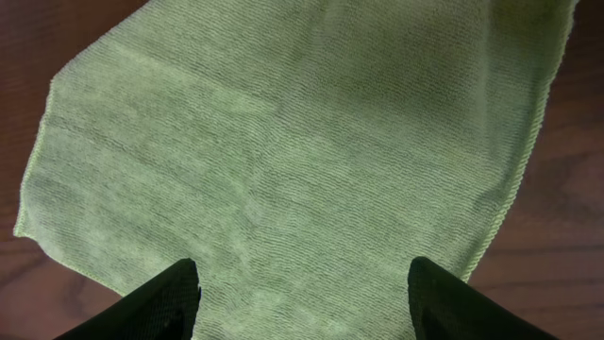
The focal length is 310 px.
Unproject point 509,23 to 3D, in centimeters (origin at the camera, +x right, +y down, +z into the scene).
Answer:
(11.7, -8.1, 16.9)

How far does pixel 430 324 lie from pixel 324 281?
0.12 m

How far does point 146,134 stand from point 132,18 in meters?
0.08

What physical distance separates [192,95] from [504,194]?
0.20 meters

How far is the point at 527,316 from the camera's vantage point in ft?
0.60

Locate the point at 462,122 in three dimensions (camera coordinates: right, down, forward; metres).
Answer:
(0.095, -0.027, 0.178)

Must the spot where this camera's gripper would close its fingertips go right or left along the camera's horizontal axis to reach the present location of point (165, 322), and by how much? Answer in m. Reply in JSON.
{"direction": "left", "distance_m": 0.033}

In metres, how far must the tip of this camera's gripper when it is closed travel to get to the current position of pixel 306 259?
0.11

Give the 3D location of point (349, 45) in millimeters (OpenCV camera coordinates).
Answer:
(30, -73, 182)

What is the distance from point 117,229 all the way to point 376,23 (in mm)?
219

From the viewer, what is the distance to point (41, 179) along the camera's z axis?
0.719ft

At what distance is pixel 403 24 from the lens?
17.6cm

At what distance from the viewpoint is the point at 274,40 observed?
0.615 ft

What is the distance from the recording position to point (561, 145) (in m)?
0.17

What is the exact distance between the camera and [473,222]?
0.18 meters

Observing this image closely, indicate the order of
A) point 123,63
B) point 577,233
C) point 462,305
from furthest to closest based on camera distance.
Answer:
point 123,63 → point 577,233 → point 462,305

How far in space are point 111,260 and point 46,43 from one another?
0.16 meters

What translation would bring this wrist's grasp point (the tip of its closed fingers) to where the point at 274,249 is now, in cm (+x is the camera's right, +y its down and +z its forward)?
(-1.6, 1.8, 10.6)

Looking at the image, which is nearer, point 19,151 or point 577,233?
point 577,233

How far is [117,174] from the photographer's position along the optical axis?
0.21m

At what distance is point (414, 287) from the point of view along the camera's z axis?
92 millimetres

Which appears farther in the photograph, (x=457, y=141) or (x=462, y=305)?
(x=457, y=141)

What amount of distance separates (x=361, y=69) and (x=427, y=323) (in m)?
0.14

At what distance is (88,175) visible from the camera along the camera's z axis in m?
0.21

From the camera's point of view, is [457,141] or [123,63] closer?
[457,141]

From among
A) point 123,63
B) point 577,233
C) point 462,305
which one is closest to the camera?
point 462,305

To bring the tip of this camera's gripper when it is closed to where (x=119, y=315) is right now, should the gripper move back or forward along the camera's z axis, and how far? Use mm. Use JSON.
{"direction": "back", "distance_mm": 34}
